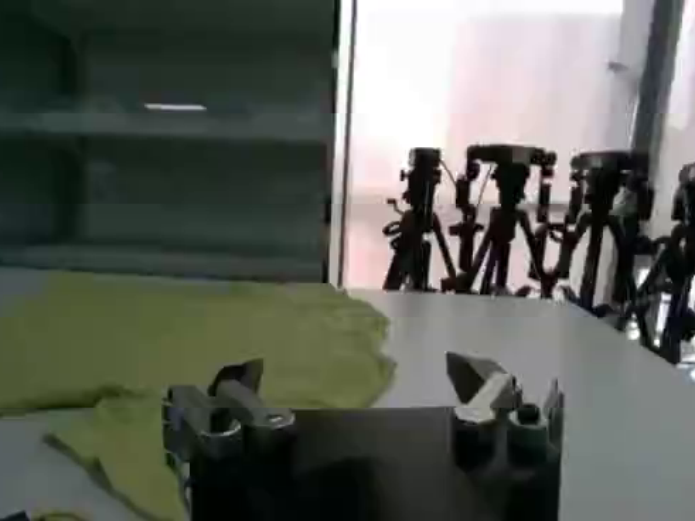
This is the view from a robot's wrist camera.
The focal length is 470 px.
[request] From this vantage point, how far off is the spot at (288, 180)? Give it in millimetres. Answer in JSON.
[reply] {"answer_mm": 1554}
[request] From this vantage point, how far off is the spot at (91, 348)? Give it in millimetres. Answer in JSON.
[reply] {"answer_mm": 488}
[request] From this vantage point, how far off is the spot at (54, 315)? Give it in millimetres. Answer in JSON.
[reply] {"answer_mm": 591}
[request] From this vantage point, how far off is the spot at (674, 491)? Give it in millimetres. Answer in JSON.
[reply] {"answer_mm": 300}
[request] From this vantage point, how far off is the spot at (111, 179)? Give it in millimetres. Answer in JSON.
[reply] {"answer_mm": 1582}
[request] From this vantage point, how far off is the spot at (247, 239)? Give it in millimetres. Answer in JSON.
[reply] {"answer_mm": 1551}
